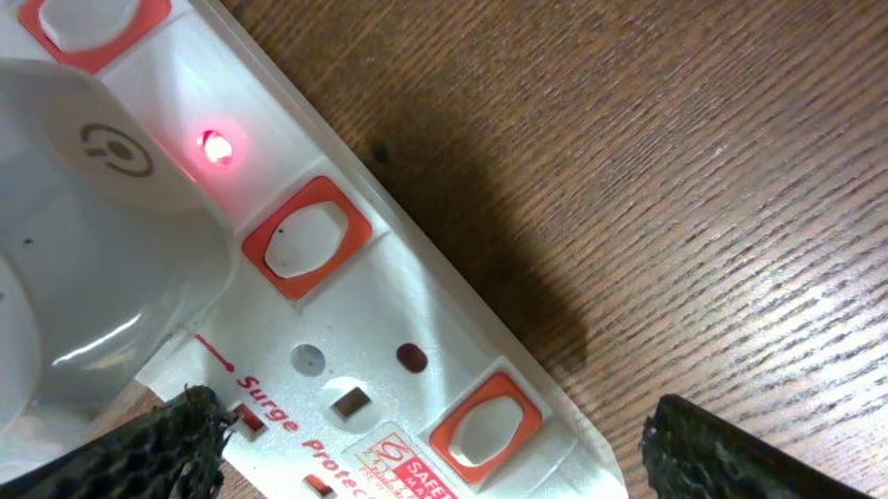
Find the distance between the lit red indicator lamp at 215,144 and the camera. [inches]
3.3 inches.
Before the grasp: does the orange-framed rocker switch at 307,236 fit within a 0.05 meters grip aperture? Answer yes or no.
Yes.
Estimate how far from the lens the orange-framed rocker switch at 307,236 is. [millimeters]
87 millimeters.
